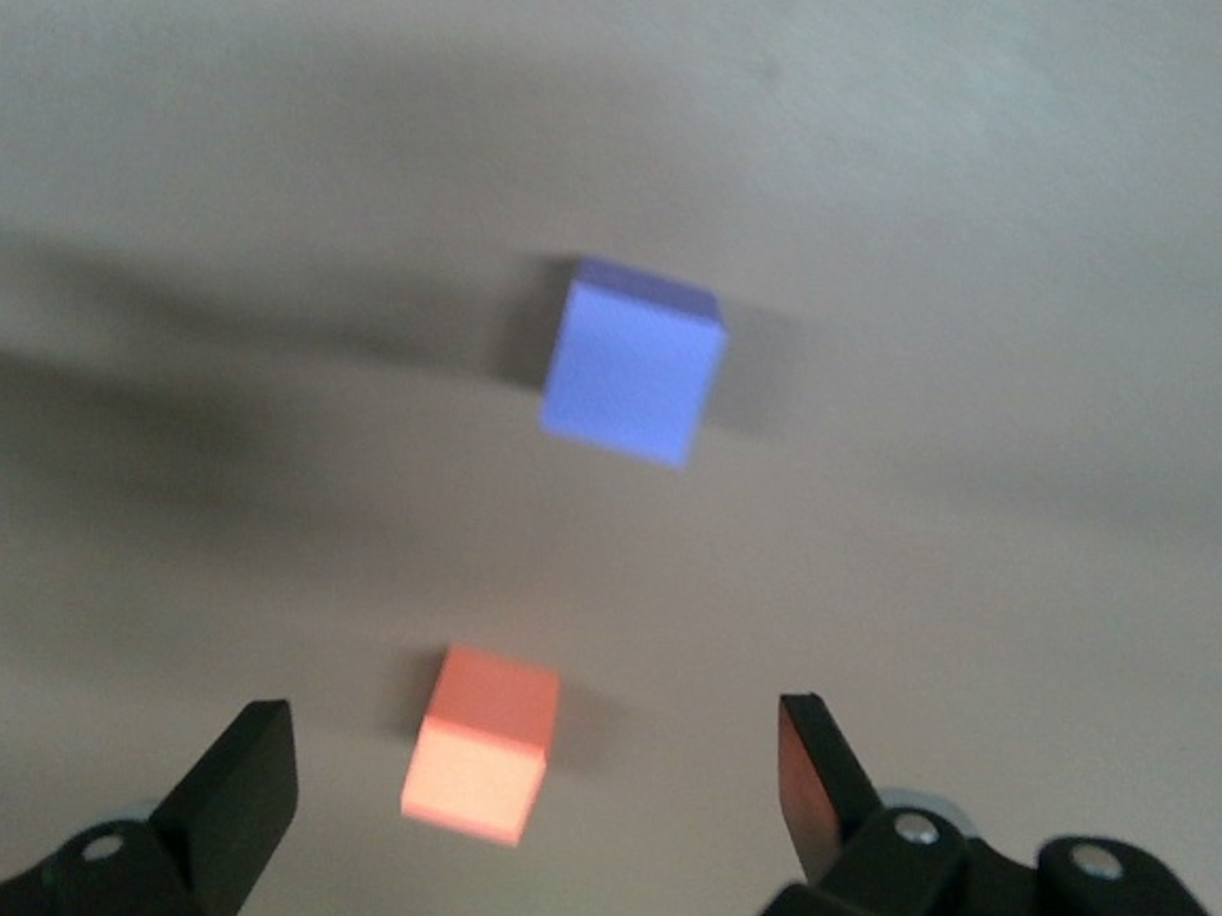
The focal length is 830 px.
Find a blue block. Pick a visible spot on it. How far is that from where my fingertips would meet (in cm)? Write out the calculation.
Where the fingertips would meet: pixel (537, 712), depth: about 16.4 cm
Blue block: pixel (640, 334), depth: about 31.4 cm
Ahead = object depth - fingertip depth = 31.4 - 16.4 = 15.0 cm
Right of the fingertips: about 2.9 cm
Down from the fingertips: about -9.0 cm
Straight-line distance = sqrt(ahead^2 + right^2 + down^2) = sqrt(15.0^2 + 2.9^2 + (-9.0)^2) = 17.7 cm
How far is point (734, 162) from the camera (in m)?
0.339
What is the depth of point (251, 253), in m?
0.369
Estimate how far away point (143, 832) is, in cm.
10.8
